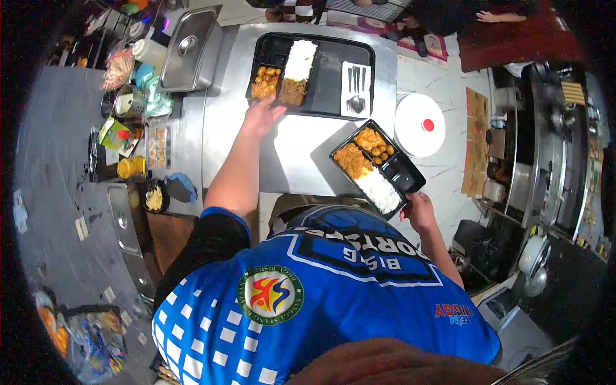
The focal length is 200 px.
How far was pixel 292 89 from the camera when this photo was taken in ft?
1.773

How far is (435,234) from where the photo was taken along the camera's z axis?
0.459 meters

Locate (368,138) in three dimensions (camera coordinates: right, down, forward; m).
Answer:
(0.164, -0.166, 0.581)

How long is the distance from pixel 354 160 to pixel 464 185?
5.401ft

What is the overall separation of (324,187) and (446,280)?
0.558 metres

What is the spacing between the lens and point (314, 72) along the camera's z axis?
1.905 feet

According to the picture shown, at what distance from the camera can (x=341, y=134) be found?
2.148 feet

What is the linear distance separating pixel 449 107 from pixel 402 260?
173.3 centimetres

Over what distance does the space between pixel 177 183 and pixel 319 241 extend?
25.84 inches

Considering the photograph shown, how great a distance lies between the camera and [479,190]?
5.103 ft

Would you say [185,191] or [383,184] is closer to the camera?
[383,184]

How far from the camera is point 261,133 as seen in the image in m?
0.517

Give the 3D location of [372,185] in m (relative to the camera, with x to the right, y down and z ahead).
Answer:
(0.167, -0.018, 0.566)

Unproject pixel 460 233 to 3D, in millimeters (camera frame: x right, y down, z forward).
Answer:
(1580, 451, 1687)

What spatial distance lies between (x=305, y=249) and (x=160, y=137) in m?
0.713

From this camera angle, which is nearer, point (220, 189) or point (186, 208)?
point (220, 189)

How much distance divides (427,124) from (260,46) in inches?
26.30

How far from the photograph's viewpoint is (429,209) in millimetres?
500

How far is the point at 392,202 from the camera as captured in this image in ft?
1.841

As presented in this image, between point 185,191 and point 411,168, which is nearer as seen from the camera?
point 411,168

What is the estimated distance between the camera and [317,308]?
17.5 centimetres
